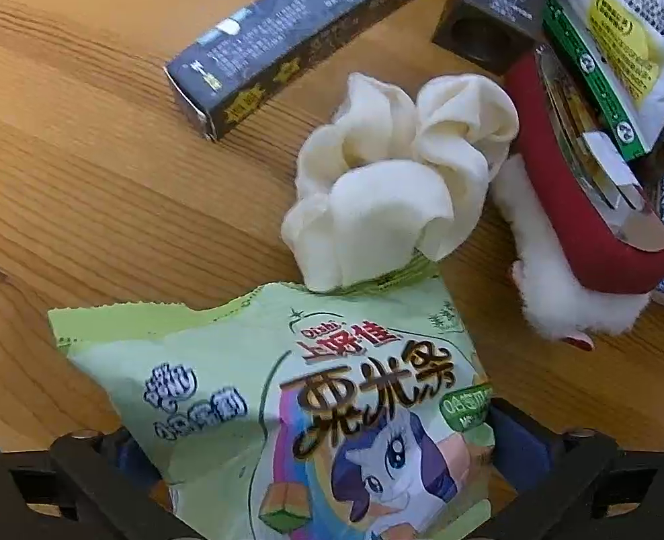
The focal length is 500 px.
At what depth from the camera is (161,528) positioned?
6.4 cm

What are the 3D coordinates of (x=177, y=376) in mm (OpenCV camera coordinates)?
(-31, 21, 96)

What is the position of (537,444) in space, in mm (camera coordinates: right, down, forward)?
(47, 39, 102)

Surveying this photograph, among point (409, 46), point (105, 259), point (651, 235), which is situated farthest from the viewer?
point (409, 46)

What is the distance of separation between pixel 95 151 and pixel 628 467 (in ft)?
0.582

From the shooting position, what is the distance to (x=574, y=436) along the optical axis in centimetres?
9.5

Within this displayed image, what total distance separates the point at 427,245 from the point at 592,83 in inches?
3.98

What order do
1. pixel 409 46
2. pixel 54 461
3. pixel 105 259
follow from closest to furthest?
pixel 54 461
pixel 105 259
pixel 409 46

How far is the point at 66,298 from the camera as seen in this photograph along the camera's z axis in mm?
150

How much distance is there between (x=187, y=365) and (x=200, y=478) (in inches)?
0.99

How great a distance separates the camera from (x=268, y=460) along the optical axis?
3.83 inches

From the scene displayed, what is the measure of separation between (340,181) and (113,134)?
0.087m

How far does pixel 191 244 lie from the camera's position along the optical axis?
0.159m

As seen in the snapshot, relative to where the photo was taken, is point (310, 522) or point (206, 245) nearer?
point (310, 522)

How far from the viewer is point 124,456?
95 mm

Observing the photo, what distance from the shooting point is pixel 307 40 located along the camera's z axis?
5.80 inches

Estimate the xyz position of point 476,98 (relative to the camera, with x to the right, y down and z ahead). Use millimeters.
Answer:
(41, -49, 134)

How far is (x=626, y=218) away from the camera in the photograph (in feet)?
0.437

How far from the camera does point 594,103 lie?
0.540 ft

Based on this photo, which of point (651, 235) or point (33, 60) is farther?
point (33, 60)

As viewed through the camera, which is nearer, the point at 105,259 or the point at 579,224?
the point at 579,224

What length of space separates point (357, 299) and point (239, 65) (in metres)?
0.079

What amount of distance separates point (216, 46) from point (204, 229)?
5.9cm
